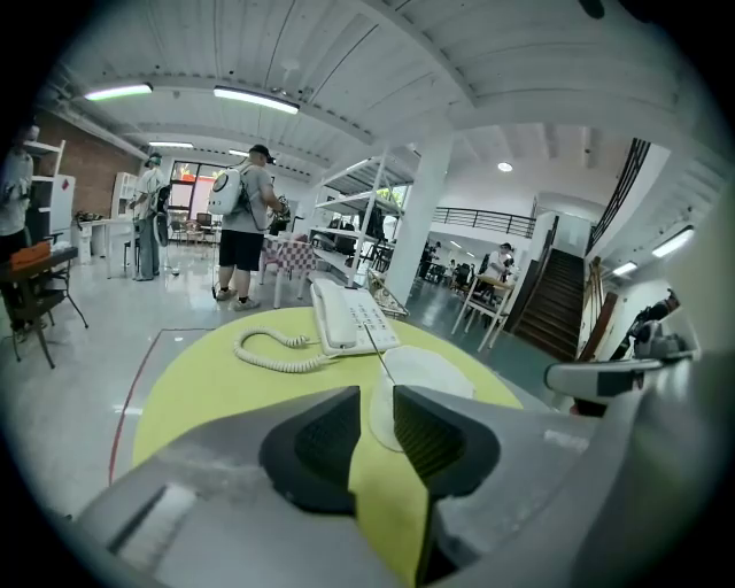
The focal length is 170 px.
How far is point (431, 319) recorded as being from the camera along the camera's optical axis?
6.764 ft

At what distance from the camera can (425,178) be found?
5.145 ft

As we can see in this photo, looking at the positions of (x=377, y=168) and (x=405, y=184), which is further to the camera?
(x=405, y=184)

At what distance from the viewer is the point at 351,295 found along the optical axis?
1.393 feet

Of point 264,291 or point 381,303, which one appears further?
point 264,291

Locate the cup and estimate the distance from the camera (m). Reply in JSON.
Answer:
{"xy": [418, 372], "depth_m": 0.186}

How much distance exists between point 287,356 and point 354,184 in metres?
2.761

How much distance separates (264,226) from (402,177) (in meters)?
1.591

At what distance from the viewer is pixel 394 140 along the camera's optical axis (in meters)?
1.969

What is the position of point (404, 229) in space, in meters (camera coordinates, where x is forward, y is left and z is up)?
(1.786, -0.361, 0.738)

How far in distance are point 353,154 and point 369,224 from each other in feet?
7.802

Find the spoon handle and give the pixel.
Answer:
(374, 347)

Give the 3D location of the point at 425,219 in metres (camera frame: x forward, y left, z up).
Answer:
(1.702, -0.571, 0.819)

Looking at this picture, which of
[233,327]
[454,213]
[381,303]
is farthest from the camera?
[454,213]

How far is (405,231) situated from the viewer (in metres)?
1.781

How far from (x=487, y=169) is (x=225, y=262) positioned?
6.914 meters

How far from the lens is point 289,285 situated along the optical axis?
2.631 metres

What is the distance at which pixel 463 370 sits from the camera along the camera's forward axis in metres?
0.345

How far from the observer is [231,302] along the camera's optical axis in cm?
161.6
